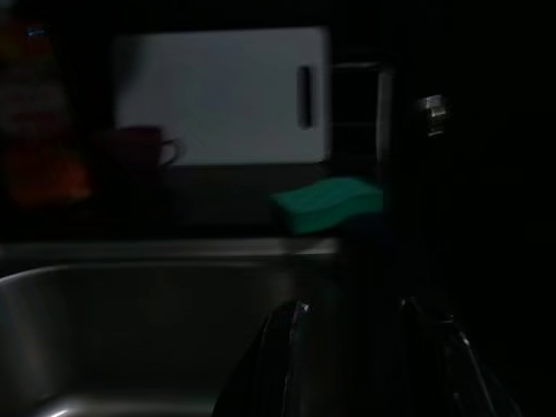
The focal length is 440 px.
Q: How much length does the green sponge have?
A: 9.9 centimeters.
Q: How far back from the lens is the green sponge?
A: 44.3 centimeters.
